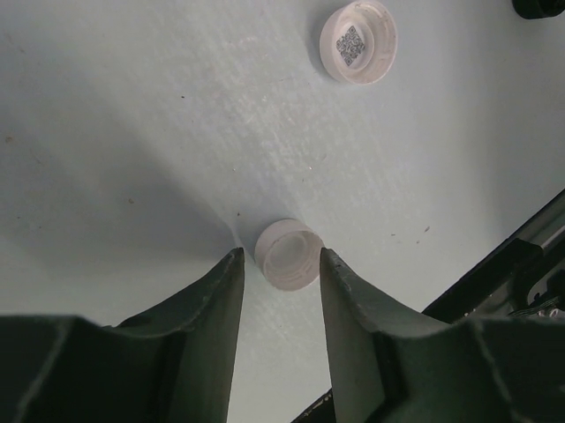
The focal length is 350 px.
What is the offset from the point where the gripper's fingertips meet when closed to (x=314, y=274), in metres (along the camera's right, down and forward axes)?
(0.016, 0.012, 0.022)

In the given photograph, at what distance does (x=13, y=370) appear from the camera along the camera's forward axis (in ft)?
0.101

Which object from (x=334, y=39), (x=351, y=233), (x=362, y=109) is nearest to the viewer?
(x=334, y=39)

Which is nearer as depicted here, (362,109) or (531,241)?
(362,109)

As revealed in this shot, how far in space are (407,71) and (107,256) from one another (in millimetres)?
151

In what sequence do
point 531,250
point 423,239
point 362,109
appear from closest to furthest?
point 362,109, point 423,239, point 531,250

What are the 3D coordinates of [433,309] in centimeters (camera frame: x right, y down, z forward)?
(10.3, 6.6, 23.7)

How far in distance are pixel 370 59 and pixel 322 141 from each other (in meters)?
0.039

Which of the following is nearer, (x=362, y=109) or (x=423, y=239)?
(x=362, y=109)

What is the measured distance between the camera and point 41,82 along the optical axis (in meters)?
0.106

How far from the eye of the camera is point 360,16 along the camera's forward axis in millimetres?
136

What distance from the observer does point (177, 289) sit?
0.147m

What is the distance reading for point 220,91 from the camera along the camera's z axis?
0.420ft

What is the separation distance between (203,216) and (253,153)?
3.3 centimetres

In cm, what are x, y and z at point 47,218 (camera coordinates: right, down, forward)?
(-8.3, 0.1, 11.8)

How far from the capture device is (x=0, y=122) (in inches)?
4.13

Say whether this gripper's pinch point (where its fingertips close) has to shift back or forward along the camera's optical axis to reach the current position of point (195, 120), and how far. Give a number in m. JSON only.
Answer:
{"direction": "back", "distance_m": 0.022}

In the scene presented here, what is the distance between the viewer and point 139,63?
11.4 cm

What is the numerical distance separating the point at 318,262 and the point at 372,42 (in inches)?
3.99

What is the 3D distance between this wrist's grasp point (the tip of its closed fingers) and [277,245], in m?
0.009

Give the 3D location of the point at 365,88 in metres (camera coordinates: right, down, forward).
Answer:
(0.036, -0.056, 0.153)

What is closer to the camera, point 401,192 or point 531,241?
point 401,192

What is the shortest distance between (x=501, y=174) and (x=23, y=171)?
0.240 m

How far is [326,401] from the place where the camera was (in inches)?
8.62

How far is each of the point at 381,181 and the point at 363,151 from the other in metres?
0.021

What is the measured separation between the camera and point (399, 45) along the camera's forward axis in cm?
15.2

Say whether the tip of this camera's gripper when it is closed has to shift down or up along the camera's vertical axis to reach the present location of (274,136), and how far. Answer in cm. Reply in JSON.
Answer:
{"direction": "up", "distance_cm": 5.0}
